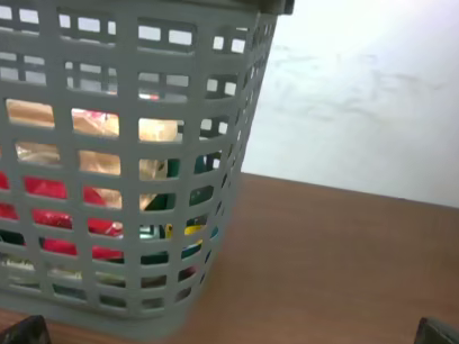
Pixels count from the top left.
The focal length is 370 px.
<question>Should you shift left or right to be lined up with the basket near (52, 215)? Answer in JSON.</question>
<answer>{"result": "left"}</answer>
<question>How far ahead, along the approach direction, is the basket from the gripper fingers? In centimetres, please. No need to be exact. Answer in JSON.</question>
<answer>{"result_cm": 14}</answer>
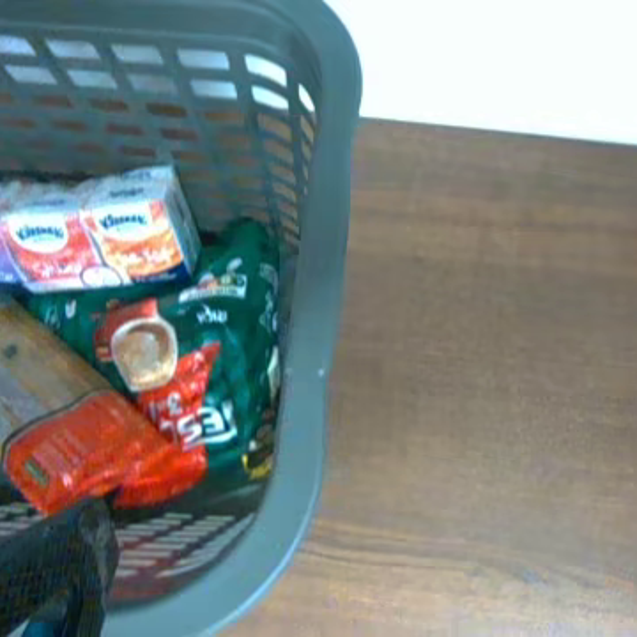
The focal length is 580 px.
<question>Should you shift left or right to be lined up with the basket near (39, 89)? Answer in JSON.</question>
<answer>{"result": "left"}</answer>
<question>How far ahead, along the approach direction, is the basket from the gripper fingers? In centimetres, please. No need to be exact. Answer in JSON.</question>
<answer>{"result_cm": 31}</answer>
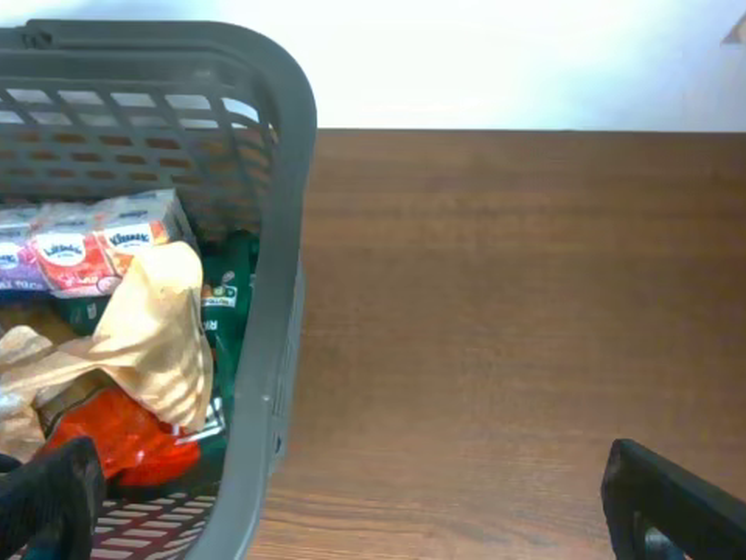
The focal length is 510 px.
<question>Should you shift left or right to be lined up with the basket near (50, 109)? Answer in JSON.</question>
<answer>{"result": "left"}</answer>
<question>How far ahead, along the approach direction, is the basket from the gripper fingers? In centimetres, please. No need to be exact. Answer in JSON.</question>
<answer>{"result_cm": 28}</answer>
